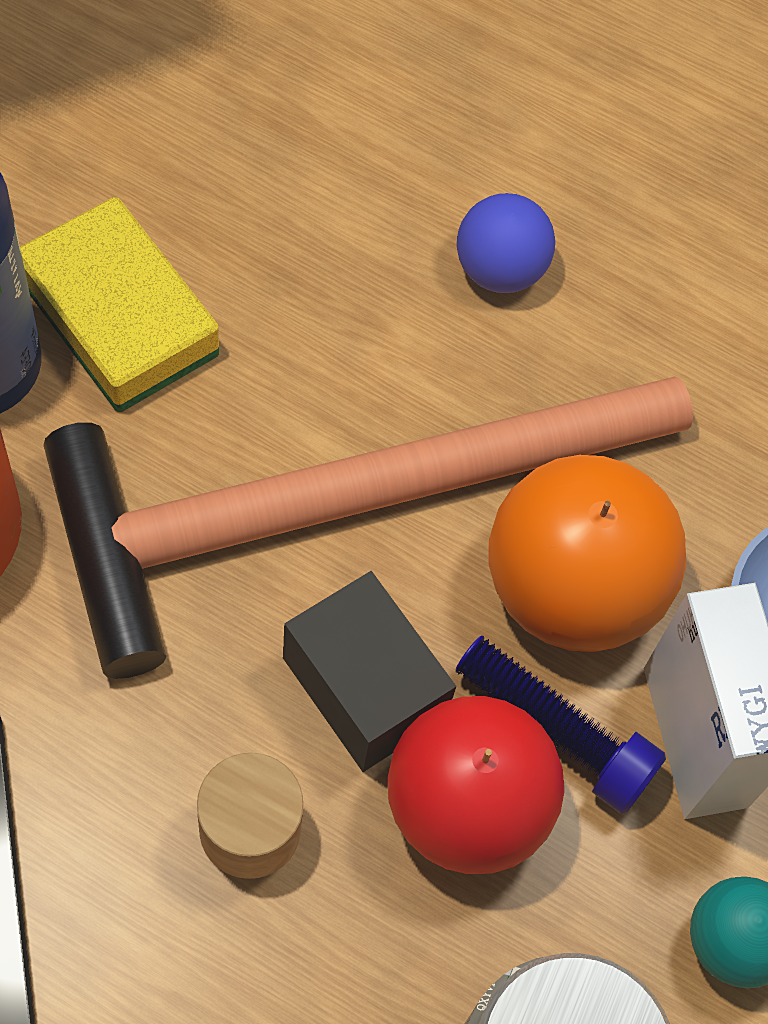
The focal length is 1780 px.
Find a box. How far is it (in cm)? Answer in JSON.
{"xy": [714, 699], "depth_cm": 67.5}
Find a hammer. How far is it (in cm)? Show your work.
Pixel: (305, 498)
Edges: (73, 557), (689, 396)
Apparent span = √((689 - 73)² + (557 - 396)²) = 637 px
True span ≈ 28.1 cm
Distance = focal length · true span / apparent span = 1780 · 28.1 / 637 = 78.5 cm
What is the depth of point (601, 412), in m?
0.789
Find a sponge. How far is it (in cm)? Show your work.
Pixel: (118, 304)
Edges: (61, 225), (175, 380)
Apparent span = √((175 - 61)² + (380 - 225)²) = 192 px
True span ≈ 8.9 cm
Distance = focal length · true span / apparent span = 1780 · 8.9 / 192 = 82.5 cm
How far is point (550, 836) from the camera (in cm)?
73.1
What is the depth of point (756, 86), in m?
0.906
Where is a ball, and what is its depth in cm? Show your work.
Pixel: (733, 931)
Edges: (729, 878), (729, 983)
Apparent span = 983 - 878 = 105 px
True span ≈ 4.0 cm
Distance = focal length · true span / apparent span = 1780 · 4.0 / 105 = 67.8 cm
